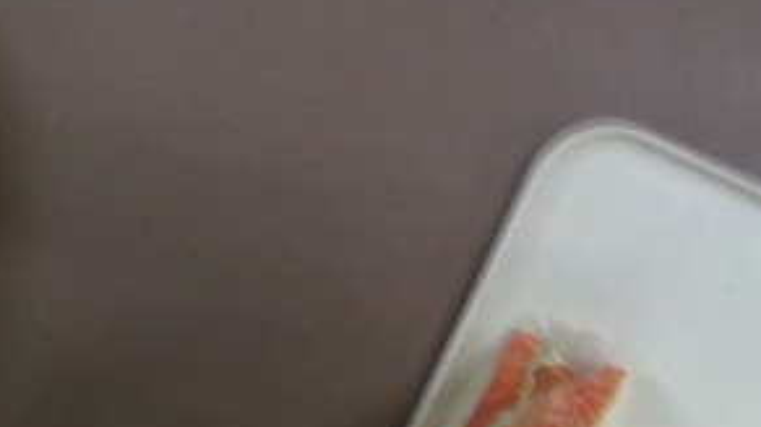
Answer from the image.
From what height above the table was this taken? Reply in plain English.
The lens's height over the table is 0.414 meters.
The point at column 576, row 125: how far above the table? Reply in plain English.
Measured up from the table, the point at column 576, row 125 is at 0.000 meters.
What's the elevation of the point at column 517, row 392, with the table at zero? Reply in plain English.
The point at column 517, row 392 is 0.035 meters above the table.
